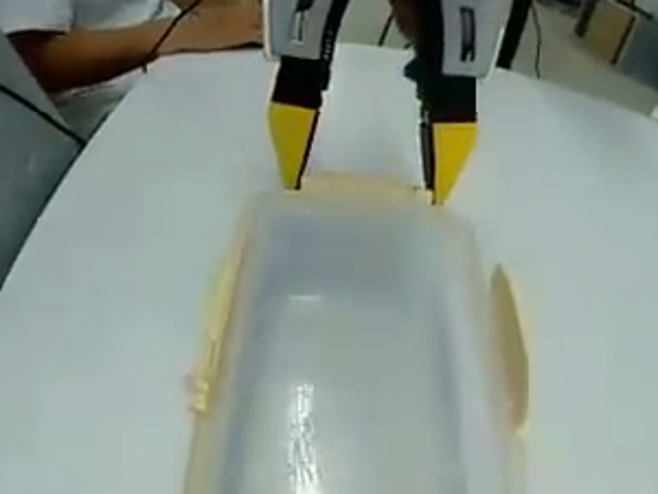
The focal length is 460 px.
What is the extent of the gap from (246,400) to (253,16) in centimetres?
51.6

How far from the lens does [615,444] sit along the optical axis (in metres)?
0.206

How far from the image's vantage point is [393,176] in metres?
0.359

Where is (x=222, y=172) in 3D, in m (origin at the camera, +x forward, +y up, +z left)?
(0.350, 0.060, 0.080)

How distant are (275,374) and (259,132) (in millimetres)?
249

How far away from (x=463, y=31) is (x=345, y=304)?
151 millimetres

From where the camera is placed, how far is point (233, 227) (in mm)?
303

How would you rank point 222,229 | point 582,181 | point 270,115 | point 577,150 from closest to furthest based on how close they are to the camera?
1. point 270,115
2. point 222,229
3. point 582,181
4. point 577,150

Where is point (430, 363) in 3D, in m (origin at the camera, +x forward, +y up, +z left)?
(0.222, -0.057, -0.051)

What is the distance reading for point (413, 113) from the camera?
45.1cm

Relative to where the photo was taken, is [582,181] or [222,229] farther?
[582,181]

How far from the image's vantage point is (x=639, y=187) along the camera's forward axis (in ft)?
1.401

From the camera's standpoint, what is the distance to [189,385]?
0.217m

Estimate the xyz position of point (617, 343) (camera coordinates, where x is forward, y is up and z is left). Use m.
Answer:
(0.260, -0.052, -0.191)

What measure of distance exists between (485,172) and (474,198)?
1.83 inches

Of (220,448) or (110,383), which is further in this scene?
(110,383)

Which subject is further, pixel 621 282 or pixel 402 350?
pixel 621 282

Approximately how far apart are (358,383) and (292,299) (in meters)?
0.059

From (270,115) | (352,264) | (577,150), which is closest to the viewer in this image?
(270,115)

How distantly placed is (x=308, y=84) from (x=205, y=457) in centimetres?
17.2

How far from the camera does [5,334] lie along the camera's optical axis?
0.233m

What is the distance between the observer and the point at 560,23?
4.304 metres

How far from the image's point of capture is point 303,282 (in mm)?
251
